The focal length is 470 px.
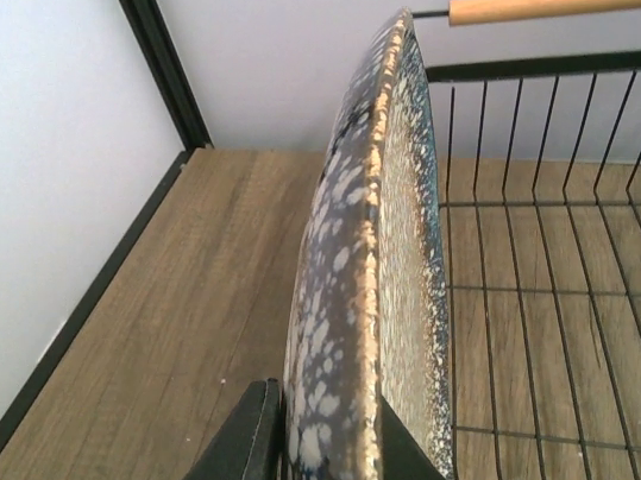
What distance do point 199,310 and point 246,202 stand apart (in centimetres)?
14.5

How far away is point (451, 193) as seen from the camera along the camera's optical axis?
19.14 inches

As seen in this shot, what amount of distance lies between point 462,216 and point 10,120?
1.410 ft

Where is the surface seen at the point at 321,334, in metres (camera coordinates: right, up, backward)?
(0.000, -0.014, -0.067)

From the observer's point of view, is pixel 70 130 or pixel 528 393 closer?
pixel 528 393

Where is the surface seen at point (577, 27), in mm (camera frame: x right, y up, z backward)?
(250, 206, -453)

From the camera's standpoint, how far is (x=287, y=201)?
1.702 ft

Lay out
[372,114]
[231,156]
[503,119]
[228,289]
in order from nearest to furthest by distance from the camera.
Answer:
[372,114] < [228,289] < [503,119] < [231,156]

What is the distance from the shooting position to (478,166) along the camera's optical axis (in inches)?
19.88

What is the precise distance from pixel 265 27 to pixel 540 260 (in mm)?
386

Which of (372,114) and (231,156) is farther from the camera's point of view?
(231,156)

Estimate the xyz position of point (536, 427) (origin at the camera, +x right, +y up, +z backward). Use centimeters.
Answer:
(15.0, -13.0, -32.4)

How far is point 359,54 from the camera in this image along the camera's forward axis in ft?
1.73

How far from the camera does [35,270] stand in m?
0.44

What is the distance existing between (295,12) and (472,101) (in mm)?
223

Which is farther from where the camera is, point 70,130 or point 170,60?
point 170,60

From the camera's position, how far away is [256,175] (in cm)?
55.8

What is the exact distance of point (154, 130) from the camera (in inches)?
23.60

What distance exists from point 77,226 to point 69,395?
18.0 cm

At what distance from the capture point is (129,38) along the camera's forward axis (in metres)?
0.54

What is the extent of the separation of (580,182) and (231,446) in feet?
1.62

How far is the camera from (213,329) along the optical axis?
0.42 m

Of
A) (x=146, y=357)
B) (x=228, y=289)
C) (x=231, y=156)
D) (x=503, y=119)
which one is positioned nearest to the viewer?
(x=146, y=357)
